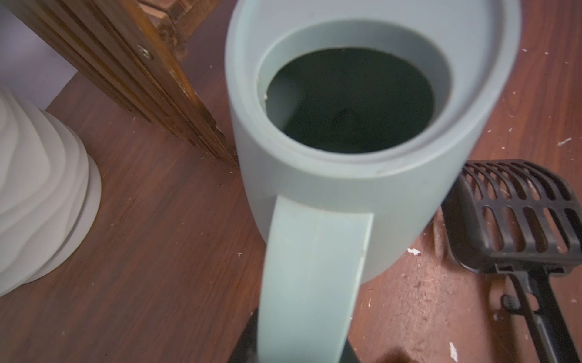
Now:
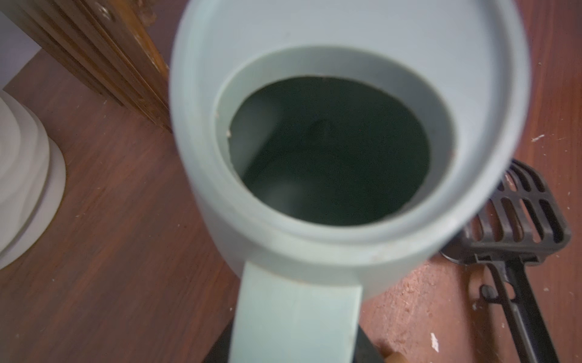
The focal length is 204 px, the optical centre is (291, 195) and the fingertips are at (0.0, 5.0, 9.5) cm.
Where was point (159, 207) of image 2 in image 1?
[184, 216]
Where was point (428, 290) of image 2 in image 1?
[446, 299]
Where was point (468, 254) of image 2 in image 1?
[488, 264]
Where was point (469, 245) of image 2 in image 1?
[488, 255]
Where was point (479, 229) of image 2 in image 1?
[499, 238]
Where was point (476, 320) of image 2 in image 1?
[498, 331]
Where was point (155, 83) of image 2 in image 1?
[183, 107]
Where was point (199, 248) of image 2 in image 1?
[221, 255]
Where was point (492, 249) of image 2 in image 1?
[514, 259]
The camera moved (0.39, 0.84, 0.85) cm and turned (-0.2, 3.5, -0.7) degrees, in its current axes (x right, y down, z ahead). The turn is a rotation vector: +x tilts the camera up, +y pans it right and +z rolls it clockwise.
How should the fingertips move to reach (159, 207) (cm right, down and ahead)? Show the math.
Same point in image 1: (184, 216)
Lens distortion: small
With the camera's turn undone = (184, 216) rotated by (0.2, -3.5, 0.7) degrees = (167, 215)
Disparity in x = 167 - 159 = 8 px, too small to triangulate
Estimated depth ≈ 22.6 cm
Right of the camera = (x - centre x) * depth / focal length = (159 - 291) * 22.6 / 204 = -14.6 cm
Down from the camera = (y - centre y) * depth / focal length = (207 - 195) * 22.6 / 204 = 1.3 cm
From the fingertips = (right, down, depth) - fingertips = (-14.6, 1.3, 22.6) - (0.0, 5.0, 9.5) = (-14.6, -3.7, 13.1) cm
Between the fingers? no
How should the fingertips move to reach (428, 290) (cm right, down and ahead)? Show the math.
Same point in image 1: (446, 299)
Lens distortion: small
With the camera's turn undone = (446, 299) rotated by (0.2, -3.5, 0.7) degrees = (426, 295)
Disparity in y = 295 - 290 = 5 px, too small to triangulate
Estimated depth ≈ 17.8 cm
Right of the camera ≈ 12.0 cm
Down from the camera ≈ 7.8 cm
From the fingertips = (right, down, depth) - fingertips = (12.0, 7.8, 17.8) - (0.0, 5.0, 9.5) = (12.0, 2.8, 8.3) cm
Between the fingers? no
